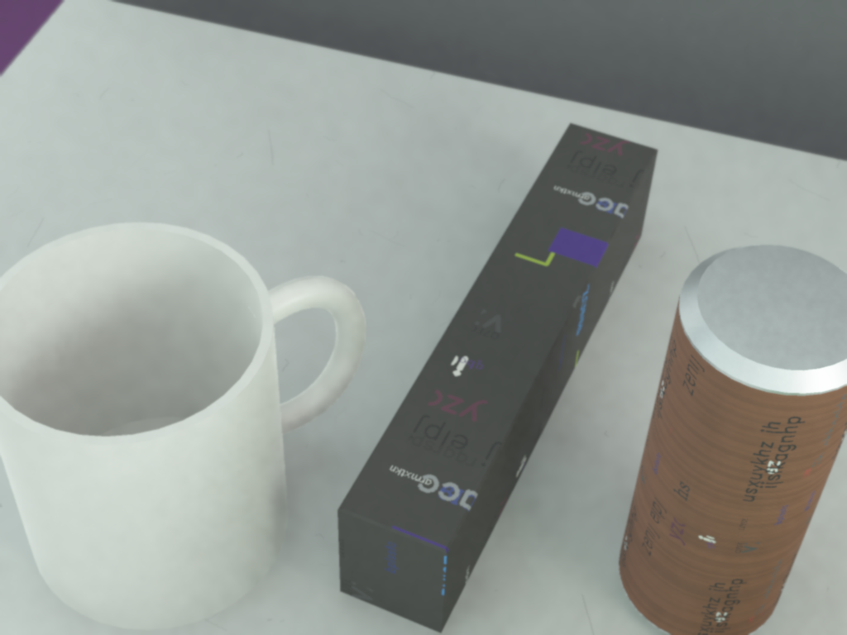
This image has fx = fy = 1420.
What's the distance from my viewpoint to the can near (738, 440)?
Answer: ~374mm
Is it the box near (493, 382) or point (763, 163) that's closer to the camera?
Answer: the box near (493, 382)
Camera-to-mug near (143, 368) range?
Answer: ~484mm
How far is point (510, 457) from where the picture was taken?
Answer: ~466mm
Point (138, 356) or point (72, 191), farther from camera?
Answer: point (72, 191)
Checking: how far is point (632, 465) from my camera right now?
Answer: ~501mm
